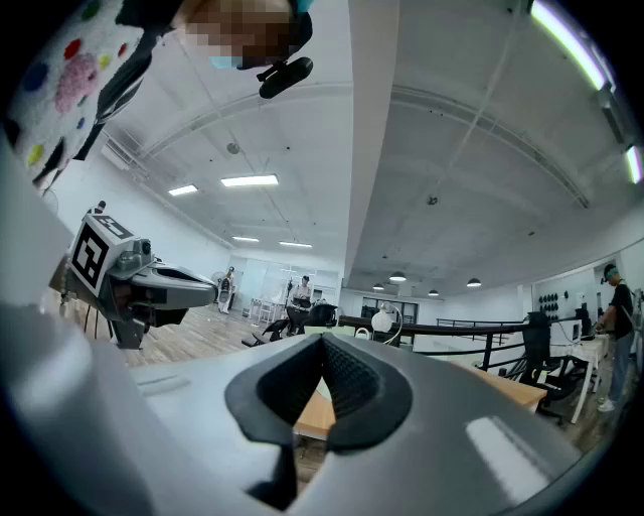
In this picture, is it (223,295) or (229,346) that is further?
(223,295)

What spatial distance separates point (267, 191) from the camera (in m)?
3.84

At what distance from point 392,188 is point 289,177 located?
234.7 cm

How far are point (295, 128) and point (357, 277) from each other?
5447 mm

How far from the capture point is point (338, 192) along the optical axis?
3568 mm

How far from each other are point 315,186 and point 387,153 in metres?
1.83

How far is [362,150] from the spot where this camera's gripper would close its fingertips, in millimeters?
1247

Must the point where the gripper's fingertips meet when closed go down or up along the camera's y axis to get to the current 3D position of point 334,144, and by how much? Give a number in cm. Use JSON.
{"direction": "up", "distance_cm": 209.3}

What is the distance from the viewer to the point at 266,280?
5.58m

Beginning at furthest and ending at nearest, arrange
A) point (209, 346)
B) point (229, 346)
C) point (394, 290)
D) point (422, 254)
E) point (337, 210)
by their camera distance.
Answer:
point (394, 290) → point (422, 254) → point (337, 210) → point (229, 346) → point (209, 346)

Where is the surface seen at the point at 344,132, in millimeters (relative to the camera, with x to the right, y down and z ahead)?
(394, -2106, 2135)

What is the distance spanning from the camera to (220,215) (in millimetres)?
5305

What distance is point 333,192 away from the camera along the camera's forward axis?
359.5cm

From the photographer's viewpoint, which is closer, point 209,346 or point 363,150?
point 363,150

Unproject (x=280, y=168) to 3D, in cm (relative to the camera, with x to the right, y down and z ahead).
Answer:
(-91.7, -198.2, 307.1)

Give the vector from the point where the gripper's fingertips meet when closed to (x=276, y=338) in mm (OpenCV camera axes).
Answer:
(-503, 860, 1466)

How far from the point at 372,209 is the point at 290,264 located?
362.7 cm

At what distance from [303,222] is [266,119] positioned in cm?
334.0

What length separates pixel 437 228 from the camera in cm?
361.3

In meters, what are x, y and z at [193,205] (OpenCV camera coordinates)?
(-4.926, -2.023, 4.706)

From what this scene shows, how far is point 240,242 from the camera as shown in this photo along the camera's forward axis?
6248 mm

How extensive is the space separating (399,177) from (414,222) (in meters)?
1.55

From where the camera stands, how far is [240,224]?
5845mm

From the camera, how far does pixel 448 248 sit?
428.8 cm

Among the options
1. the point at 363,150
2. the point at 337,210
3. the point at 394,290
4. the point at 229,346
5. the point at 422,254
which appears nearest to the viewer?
the point at 363,150

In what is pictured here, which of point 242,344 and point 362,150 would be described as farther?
point 242,344

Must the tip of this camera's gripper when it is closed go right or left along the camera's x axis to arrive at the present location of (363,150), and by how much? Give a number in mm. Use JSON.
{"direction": "right", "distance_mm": 321}
